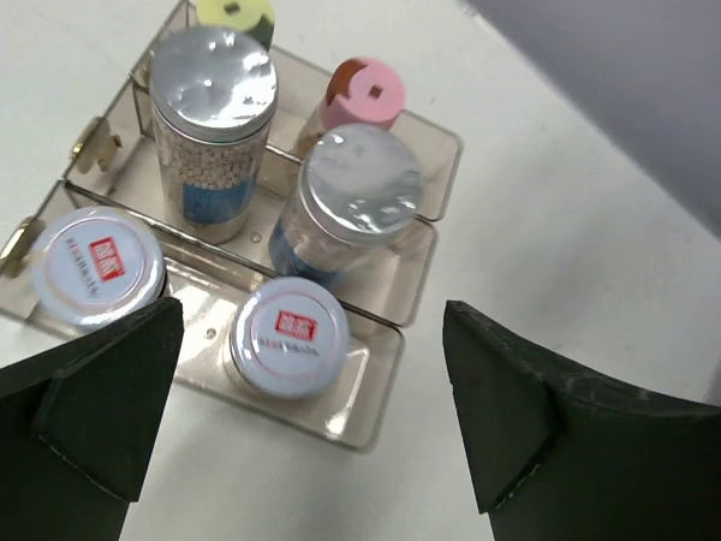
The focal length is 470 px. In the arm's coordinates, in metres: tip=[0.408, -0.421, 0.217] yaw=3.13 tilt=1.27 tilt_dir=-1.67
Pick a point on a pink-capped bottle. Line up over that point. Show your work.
Pink-capped bottle: pixel (364, 90)
Where the gripper would land: (265, 357)
Error right in the image ≈ 0.048 m
Error up in the image ≈ 0.159 m
Image right, in the arm's axes = (cos(yaw), sin(yaw)) = (cos(3.13), sin(3.13)) = (-1.000, 0.012)
Image up, in the arm's axes = (-sin(yaw), cos(yaw)) = (-0.012, -1.000)
Move = error right · image right + error up · image up = 0.048 · (-1.000, 0.012) + 0.159 · (-0.012, -1.000) = (-0.050, -0.158) m
New position = tip + move = (0.408, -0.421) + (-0.050, -0.158) = (0.358, -0.579) m
Distance to move = √((-0.050)² + (-0.158)²) = 0.166 m
Lined up before the move (within 0.02 m)? 0.166 ≥ 0.02, so no
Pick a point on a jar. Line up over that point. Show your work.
Jar: pixel (214, 81)
Where the gripper would land: (265, 357)
Error right in the image ≈ -0.038 m
Error up in the image ≈ 0.112 m
Image right, in the arm's axes = (cos(yaw), sin(yaw)) = (cos(3.13), sin(3.13)) = (-1.000, 0.012)
Image up, in the arm's axes = (-sin(yaw), cos(yaw)) = (-0.012, -1.000)
Move = error right · image right + error up · image up = -0.038 · (-1.000, 0.012) + 0.112 · (-0.012, -1.000) = (0.037, -0.112) m
New position = tip + move = (0.408, -0.421) + (0.037, -0.112) = (0.445, -0.533) m
Distance to move = √(0.037² + (-0.112)²) = 0.118 m
Lined up before the move (within 0.02 m)? 0.118 ≥ 0.02, so no
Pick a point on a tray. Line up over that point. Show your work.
Tray: pixel (209, 281)
Where the gripper would land: (265, 357)
Error right in the image ≈ -0.030 m
Error up in the image ≈ 0.067 m
Image right, in the arm's axes = (cos(yaw), sin(yaw)) = (cos(3.13), sin(3.13)) = (-1.000, 0.012)
Image up, in the arm's axes = (-sin(yaw), cos(yaw)) = (-0.012, -1.000)
Move = error right · image right + error up · image up = -0.030 · (-1.000, 0.012) + 0.067 · (-0.012, -1.000) = (0.029, -0.067) m
New position = tip + move = (0.408, -0.421) + (0.029, -0.067) = (0.437, -0.488) m
Distance to move = √(0.029² + (-0.067)²) = 0.073 m
Lined up before the move (within 0.02 m)? 0.073 ≥ 0.02, so no
